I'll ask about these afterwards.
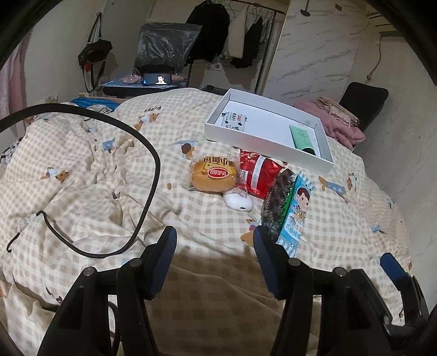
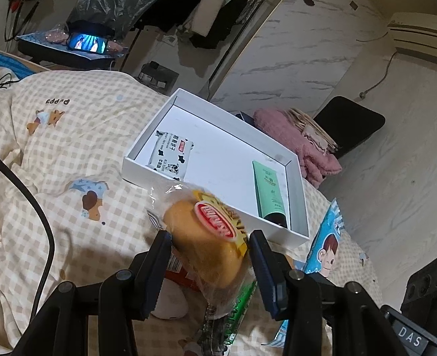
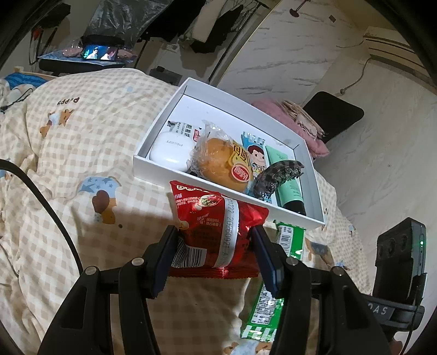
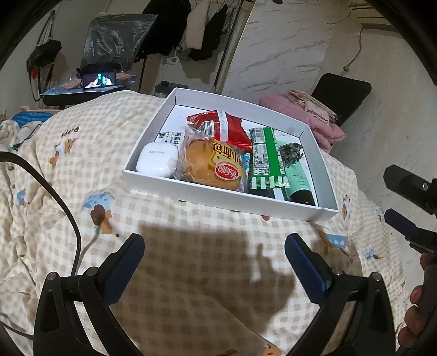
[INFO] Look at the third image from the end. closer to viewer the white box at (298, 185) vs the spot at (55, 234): the spot at (55, 234)
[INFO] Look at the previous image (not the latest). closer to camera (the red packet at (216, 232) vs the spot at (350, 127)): the red packet at (216, 232)
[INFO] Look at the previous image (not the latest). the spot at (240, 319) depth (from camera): 12.6 cm
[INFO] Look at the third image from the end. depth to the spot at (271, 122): 84.5 cm
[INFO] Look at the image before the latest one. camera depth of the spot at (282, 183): 22.6 cm
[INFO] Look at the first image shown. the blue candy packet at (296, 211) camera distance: 21.6 cm
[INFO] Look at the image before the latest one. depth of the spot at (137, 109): 20.0 cm
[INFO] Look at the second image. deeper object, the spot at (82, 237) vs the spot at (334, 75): the spot at (334, 75)
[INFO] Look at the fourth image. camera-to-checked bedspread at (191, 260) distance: 15.4 cm
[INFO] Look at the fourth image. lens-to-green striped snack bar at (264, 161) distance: 19.3 cm
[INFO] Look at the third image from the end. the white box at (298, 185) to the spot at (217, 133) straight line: 17.3 cm
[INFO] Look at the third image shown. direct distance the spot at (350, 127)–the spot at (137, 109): 104.8 cm
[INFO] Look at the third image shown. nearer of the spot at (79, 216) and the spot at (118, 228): the spot at (79, 216)
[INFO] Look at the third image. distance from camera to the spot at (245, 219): 11.5 cm
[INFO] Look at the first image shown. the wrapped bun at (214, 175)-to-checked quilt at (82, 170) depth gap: 4.2 cm
